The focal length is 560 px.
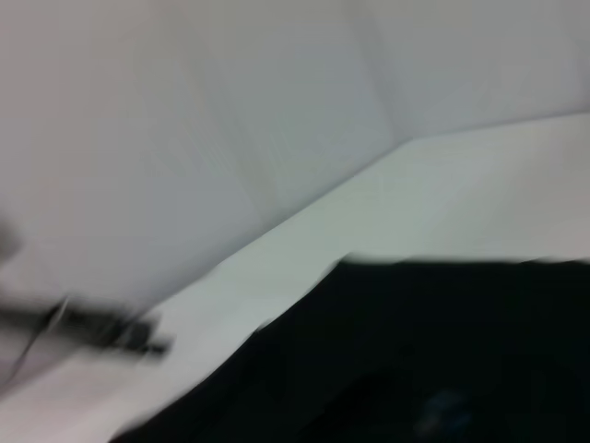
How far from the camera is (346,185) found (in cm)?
105.5

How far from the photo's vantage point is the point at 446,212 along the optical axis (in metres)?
0.759

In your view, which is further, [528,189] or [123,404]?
[528,189]

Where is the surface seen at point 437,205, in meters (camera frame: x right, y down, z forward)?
(0.195, -0.025, 0.796)

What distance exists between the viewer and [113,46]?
0.815 metres

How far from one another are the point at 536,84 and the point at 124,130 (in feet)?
2.364

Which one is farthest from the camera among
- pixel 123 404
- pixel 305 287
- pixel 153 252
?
pixel 153 252

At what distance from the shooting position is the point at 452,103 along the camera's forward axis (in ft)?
3.780

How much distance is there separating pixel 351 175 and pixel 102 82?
0.491 m

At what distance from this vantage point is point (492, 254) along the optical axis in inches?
23.72

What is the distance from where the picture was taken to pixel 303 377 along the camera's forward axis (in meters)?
0.500

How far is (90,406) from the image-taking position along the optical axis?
0.590 meters

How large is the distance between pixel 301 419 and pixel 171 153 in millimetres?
547

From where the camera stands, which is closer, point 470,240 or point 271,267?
point 470,240

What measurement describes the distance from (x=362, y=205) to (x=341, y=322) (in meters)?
0.371

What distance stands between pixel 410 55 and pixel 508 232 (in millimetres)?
629

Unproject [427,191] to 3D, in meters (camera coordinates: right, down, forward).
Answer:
(0.197, -0.049, 0.868)

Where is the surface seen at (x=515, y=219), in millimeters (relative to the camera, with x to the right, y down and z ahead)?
(254, -4, 665)

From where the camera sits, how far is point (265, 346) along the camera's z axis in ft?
1.874

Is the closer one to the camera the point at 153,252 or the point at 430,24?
the point at 153,252

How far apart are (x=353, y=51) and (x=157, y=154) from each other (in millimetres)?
447

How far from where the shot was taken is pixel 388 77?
3.731 feet

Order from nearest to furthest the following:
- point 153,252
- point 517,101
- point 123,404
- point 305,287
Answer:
point 123,404 → point 305,287 → point 153,252 → point 517,101
